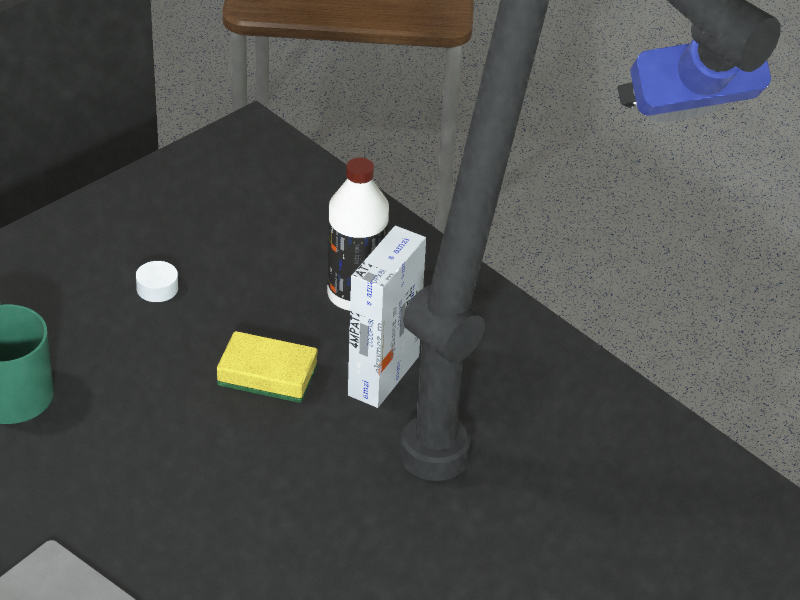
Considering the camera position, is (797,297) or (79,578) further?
(797,297)

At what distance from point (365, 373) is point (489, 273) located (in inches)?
10.50

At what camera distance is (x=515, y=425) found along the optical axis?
86.62 inches

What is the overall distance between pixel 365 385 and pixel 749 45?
595 mm

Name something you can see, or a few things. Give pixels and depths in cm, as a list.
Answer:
- cylinder (157, 281): 232.0 cm
- box (383, 314): 212.2 cm

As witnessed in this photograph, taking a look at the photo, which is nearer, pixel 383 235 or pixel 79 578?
pixel 79 578

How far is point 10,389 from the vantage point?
2.14 m

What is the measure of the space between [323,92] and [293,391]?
2024 millimetres

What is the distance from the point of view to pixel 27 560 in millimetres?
2019

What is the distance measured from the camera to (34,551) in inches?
79.83

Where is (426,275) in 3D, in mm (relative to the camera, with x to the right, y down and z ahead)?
(31, -29, 2377)

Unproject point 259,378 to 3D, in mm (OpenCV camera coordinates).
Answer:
(-153, 85, 2203)

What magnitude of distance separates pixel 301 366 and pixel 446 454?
20.5cm

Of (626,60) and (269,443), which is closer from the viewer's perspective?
(269,443)

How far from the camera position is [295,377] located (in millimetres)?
2203

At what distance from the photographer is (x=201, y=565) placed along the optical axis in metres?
2.04

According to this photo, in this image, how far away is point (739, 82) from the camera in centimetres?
201.9

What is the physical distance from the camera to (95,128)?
2785mm
